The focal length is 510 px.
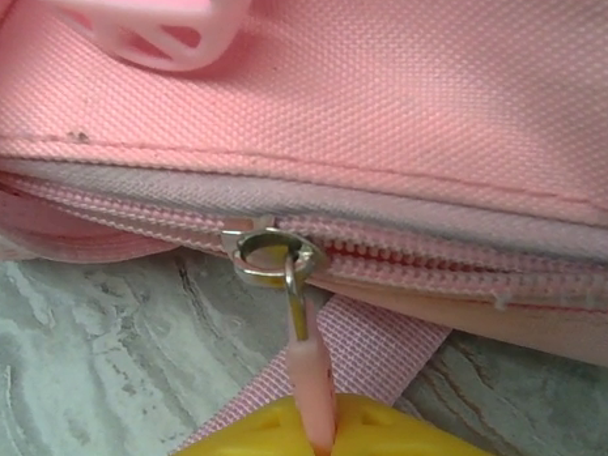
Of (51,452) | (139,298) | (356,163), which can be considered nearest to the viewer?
(356,163)

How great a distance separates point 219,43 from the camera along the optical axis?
0.203 feet

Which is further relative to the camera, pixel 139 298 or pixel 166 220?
pixel 139 298

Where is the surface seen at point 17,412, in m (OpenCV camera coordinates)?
(-0.059, 0.038, 0.106)

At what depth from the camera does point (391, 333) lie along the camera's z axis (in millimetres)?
110

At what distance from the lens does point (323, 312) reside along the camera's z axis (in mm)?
116

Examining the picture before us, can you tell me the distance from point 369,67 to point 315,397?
4.6 centimetres

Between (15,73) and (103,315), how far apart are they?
65mm

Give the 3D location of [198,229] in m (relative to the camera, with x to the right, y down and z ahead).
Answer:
(-0.016, 0.000, 0.075)

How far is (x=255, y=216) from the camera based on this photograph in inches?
2.80

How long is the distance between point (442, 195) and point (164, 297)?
0.08 meters

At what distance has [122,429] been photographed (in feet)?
0.34

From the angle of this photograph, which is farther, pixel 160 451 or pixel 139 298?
pixel 139 298

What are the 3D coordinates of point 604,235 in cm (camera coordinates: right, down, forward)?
(3.8, 0.1, 6.3)

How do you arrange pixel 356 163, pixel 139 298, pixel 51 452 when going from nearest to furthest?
pixel 356 163, pixel 51 452, pixel 139 298

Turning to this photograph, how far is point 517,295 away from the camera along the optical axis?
0.07 m

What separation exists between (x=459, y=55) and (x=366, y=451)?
54 mm

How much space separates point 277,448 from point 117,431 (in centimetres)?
4.8

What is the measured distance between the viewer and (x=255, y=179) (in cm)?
6.8

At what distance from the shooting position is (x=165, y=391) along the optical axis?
10.9 centimetres

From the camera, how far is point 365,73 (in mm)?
65

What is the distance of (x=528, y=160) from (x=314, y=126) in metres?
0.03

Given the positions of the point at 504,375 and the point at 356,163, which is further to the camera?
the point at 504,375
